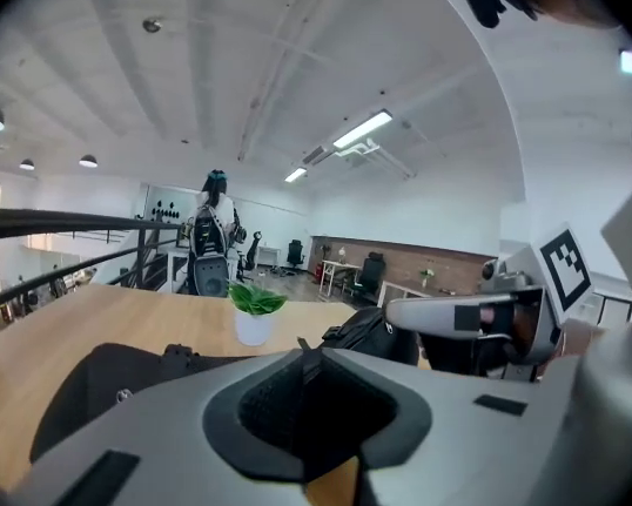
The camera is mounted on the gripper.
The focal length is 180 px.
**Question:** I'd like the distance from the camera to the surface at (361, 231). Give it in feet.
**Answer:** 13.9 ft

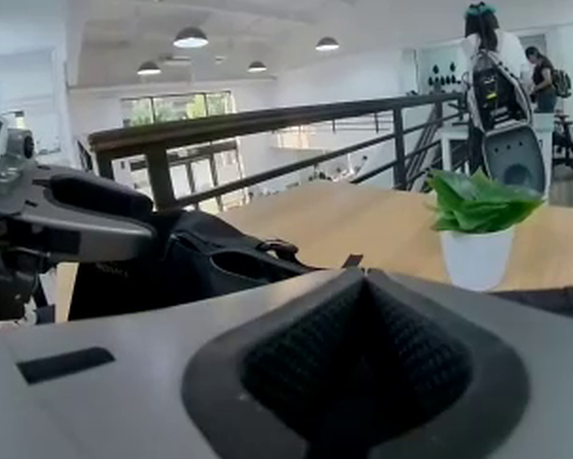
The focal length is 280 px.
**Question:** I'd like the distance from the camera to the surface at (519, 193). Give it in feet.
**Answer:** 0.9 ft

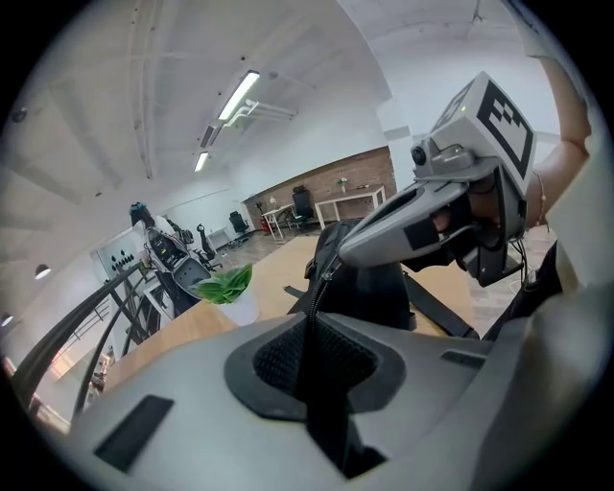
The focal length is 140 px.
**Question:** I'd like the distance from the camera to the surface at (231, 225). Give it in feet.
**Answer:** 17.5 ft

